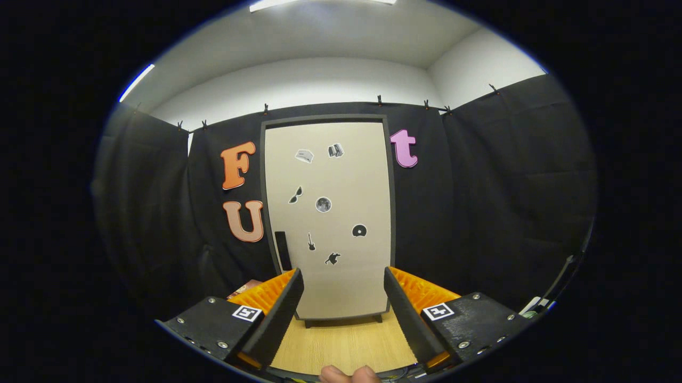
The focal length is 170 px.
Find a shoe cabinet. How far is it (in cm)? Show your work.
Pixel: (329, 213)
Edges: (269, 221), (391, 214)
Size in pixels = sqrt((391 - 269)^2 + (221 - 214)^2) = 122 px
True size: about 38.9 cm
Distance from the camera = focal length * true size / size in pixels = 170 * 38.9 / 122 = 54.2 cm
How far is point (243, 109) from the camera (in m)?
1.106
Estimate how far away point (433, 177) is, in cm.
118.2
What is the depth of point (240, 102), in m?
1.112
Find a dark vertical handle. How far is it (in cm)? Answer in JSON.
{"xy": [282, 250], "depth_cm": 51.8}
